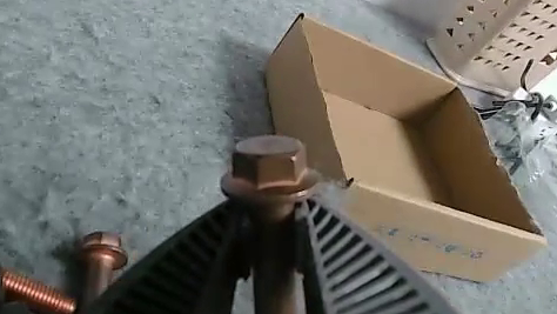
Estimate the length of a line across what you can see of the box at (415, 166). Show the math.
Physical size ≈ 20.5 cm
Endpoints: (294, 22), (503, 272)
Size in the image = √((503 - 294)² + (272 - 22)²) = 326 px
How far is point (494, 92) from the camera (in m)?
0.63
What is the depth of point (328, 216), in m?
0.11
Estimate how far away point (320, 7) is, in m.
0.51
